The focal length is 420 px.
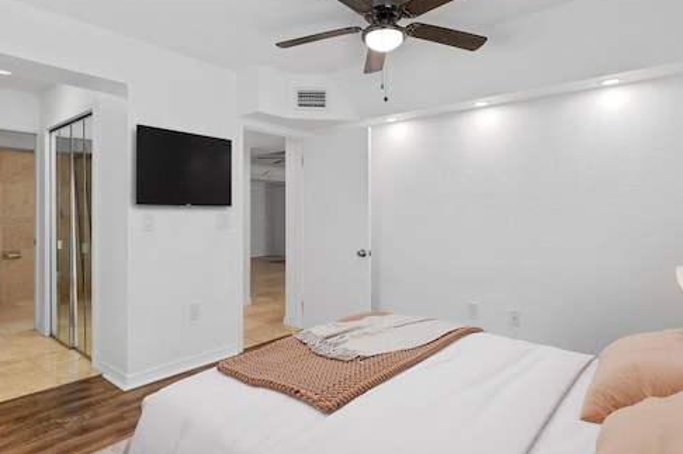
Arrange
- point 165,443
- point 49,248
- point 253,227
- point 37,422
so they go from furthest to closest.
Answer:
1. point 253,227
2. point 49,248
3. point 37,422
4. point 165,443

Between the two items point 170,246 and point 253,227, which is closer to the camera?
point 170,246

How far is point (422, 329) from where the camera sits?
2.28 m

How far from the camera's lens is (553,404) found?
5.05 feet

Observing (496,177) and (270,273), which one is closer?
(496,177)

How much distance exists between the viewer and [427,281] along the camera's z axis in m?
3.82

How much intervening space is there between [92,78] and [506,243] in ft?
10.8

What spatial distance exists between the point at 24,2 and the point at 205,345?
9.09ft

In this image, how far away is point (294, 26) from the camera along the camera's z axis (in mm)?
2874

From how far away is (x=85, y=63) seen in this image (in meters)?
2.78

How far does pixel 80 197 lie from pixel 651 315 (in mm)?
4491

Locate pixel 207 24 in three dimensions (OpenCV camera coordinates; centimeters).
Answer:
(-93, -140, 284)

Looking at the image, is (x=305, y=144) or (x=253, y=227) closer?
(x=305, y=144)

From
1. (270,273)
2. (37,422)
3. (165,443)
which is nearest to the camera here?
(165,443)

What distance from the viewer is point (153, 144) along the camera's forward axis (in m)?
3.14

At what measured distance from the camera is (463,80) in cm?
324

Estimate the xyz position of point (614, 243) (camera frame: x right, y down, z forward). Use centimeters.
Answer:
(185, 11, 295)

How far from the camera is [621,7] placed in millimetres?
2572

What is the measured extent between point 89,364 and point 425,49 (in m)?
3.80

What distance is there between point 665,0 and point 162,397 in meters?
3.30

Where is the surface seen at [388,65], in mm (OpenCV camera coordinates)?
(394, -1371, 3548)

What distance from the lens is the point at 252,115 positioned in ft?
12.3

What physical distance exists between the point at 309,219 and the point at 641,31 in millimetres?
3108
